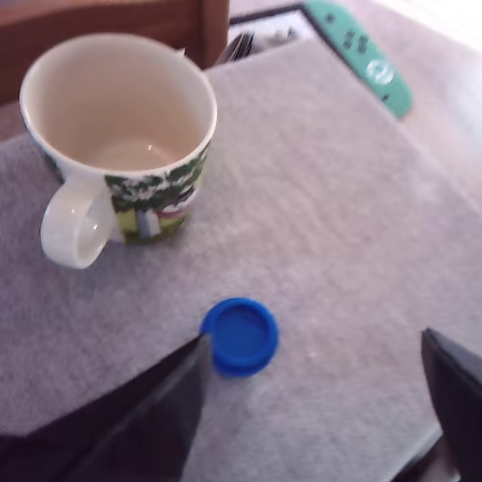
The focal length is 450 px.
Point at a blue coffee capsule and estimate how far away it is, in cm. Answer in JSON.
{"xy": [238, 335], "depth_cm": 20.7}
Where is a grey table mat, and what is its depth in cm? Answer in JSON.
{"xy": [353, 231], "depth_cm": 29.5}
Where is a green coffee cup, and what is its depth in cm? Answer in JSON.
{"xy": [119, 141], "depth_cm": 26.8}
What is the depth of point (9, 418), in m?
0.20
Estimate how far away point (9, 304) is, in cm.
22.0
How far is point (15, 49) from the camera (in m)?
0.30
